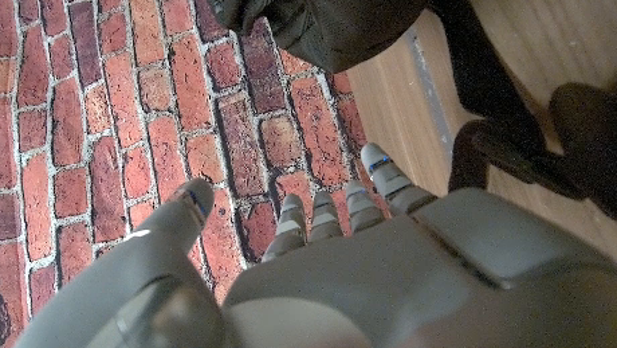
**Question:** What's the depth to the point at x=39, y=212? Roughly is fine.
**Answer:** 51 centimetres.

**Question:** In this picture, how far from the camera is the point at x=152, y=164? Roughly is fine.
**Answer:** 52 centimetres.

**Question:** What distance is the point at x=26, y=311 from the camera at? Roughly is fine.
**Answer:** 48 centimetres.

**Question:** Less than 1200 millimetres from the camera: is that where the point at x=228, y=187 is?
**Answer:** Yes.

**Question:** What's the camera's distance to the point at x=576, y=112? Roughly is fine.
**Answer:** 9 centimetres.

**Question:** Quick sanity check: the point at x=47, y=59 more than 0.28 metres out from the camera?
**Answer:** Yes.

